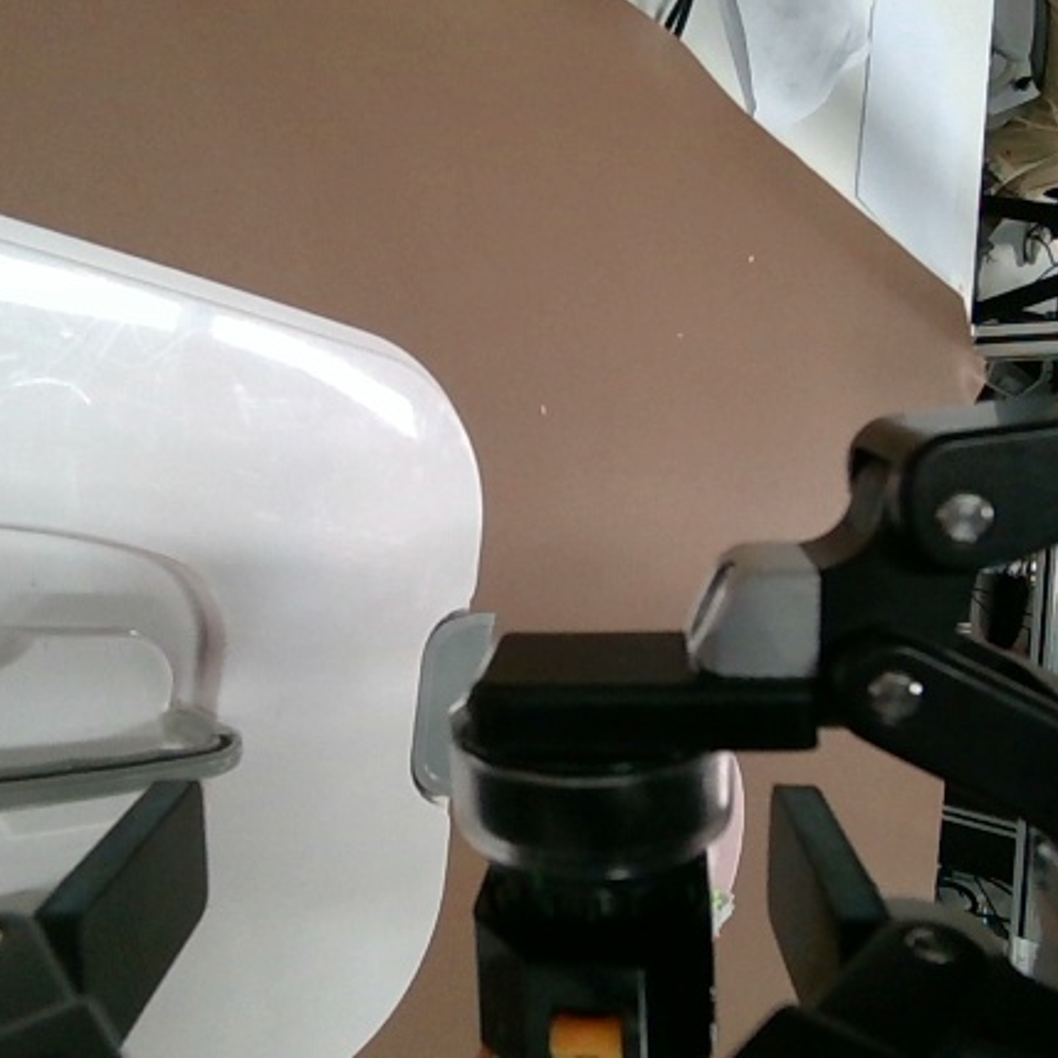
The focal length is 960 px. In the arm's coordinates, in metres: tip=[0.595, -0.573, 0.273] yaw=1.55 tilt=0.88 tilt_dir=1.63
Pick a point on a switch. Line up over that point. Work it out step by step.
Switch: at (587, 960)
Where the gripper would land: (486, 837)
Offset right in the image ≈ -0.001 m
Offset up in the image ≈ -0.014 m
Image right, in the arm's axes = (cos(yaw), sin(yaw)) = (cos(1.55), sin(1.55)) = (0.021, 1.000)
Image up, in the arm's axes = (-sin(yaw), cos(yaw)) = (-1.000, 0.021)
Move = offset right × image right + offset up × image up = -0.001 × (0.021, 1.000) + (-0.014) × (-1.000, 0.021) = (0.014, -0.001) m
New position = tip + move = (0.595, -0.573) + (0.014, -0.001) = (0.609, -0.574) m
Distance to move = √(0.014² + (-0.001)²) = 0.014 m
Lined up already (within 0.02 m)? 0.014 < 0.02, so yes
